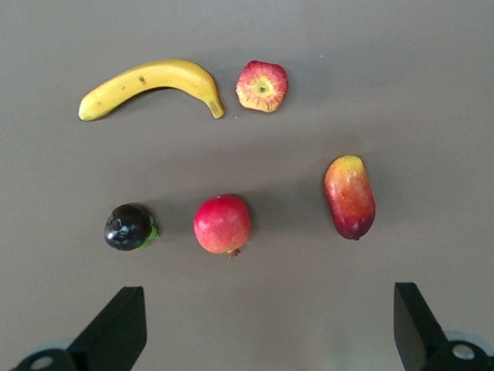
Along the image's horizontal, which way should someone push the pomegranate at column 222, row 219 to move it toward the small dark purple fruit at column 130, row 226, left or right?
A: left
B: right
A

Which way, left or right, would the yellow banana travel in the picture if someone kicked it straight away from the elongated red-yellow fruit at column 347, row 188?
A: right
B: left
B

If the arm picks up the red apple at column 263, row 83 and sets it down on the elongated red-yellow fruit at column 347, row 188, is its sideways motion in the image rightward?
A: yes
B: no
A

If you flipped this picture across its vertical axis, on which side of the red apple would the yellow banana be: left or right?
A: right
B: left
A

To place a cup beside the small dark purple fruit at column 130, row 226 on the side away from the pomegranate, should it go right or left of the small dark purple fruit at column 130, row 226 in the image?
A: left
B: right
A

